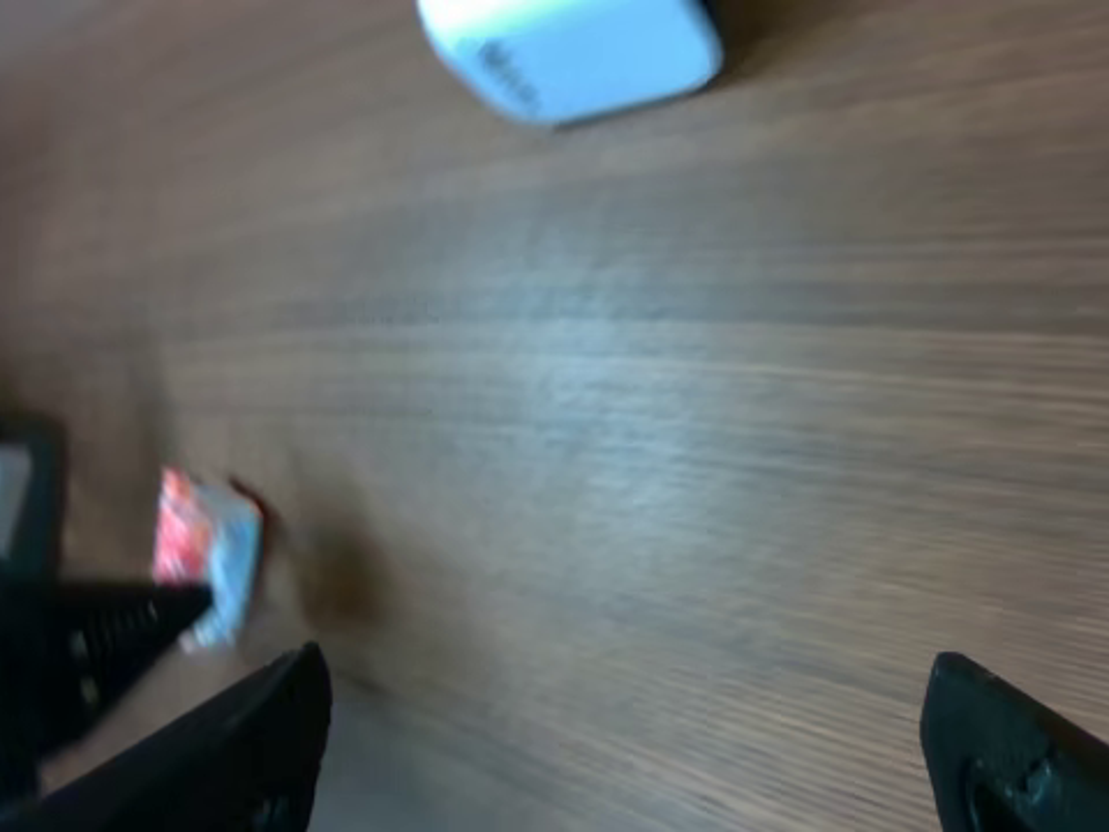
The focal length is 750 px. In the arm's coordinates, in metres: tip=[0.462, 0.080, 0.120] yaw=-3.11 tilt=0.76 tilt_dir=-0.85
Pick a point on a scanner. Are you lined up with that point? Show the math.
Scanner: at (571, 54)
Spot straight below the gripper: (872, 596)
Gap right in the picture ≈ -0.079 m
Gap up in the picture ≈ 0.167 m
Picture right, in the arm's axes = (cos(yaw), sin(yaw)) = (cos(-3.11), sin(-3.11)) = (-1.000, -0.032)
Picture up, in the arm's axes = (-sin(yaw), cos(yaw)) = (0.032, -1.000)
Move = gap right * picture right + gap up * picture up = -0.079 * (-1.000, -0.032) + 0.167 * (0.032, -1.000) = (0.084, -0.164) m
New position = tip + move = (0.462, 0.080) + (0.084, -0.164) = (0.546, -0.084) m
Length of the move = sqrt(0.084^2 + (-0.164)^2) = 0.184 m
Lined up (within 0.02 m)? 0.184 >= 0.02, so no
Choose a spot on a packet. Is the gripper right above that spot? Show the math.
Packet: at (204, 555)
Spot straight below the gripper: (872, 596)
Gap right in the picture ≈ -0.304 m
Gap up in the picture ≈ 0.002 m
Picture right, in the arm's axes = (cos(yaw), sin(yaw)) = (cos(-3.11), sin(-3.11)) = (-1.000, -0.032)
Picture up, in the arm's axes = (-sin(yaw), cos(yaw)) = (0.032, -1.000)
Move = gap right * picture right + gap up * picture up = -0.304 * (-1.000, -0.032) + 0.002 * (0.032, -1.000) = (0.304, 0.008) m
New position = tip + move = (0.462, 0.080) + (0.304, 0.008) = (0.766, 0.088) m
Length of the move = sqrt(0.304^2 + 0.008^2) = 0.304 m
Lined up (within 0.02 m)? 0.304 >= 0.02, so no
